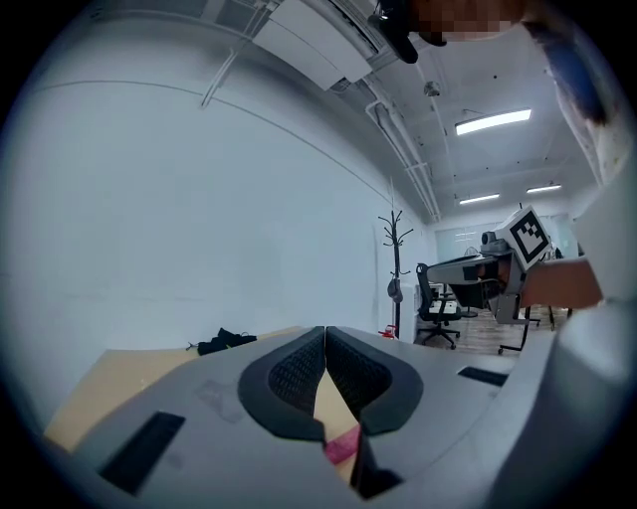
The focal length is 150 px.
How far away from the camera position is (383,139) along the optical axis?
2.34 meters

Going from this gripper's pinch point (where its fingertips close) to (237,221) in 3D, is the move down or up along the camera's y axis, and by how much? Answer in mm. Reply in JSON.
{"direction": "up", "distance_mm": 220}

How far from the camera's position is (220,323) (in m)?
0.59

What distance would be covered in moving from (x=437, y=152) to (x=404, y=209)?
1678mm

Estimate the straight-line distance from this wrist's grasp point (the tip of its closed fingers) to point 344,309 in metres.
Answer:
1.19

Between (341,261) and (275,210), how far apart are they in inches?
26.39

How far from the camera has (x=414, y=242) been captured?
2937mm

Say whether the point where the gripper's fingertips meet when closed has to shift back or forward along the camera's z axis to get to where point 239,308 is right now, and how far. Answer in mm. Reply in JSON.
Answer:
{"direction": "forward", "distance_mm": 555}

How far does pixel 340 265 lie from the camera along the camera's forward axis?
1218 mm

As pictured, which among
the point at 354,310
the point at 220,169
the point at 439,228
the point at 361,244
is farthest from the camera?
the point at 439,228

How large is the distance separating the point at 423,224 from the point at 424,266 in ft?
9.20

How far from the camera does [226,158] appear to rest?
65.9 cm

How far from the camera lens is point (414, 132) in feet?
6.99

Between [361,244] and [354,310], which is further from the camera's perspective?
[361,244]

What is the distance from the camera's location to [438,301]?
1.75 m

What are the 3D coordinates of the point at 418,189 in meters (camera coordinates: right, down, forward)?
(1.992, -1.319, 2.620)

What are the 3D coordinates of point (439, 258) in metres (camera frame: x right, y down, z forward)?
(3.864, 0.169, 4.167)

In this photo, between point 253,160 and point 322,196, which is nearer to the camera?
point 253,160

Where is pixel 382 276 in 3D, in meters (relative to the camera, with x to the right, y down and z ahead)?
(0.748, 0.280, 1.732)

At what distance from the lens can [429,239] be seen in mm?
4425

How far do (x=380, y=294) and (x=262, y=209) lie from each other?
5.031 ft

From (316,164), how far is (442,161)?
3.66 metres

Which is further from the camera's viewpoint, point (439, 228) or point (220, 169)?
point (439, 228)

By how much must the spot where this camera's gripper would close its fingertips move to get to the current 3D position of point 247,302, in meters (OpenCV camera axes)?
(-0.378, 0.194, 0.586)

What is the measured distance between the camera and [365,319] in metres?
1.41

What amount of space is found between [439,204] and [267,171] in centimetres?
557.7

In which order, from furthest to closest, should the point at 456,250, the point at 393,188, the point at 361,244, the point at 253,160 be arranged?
the point at 456,250
the point at 393,188
the point at 361,244
the point at 253,160
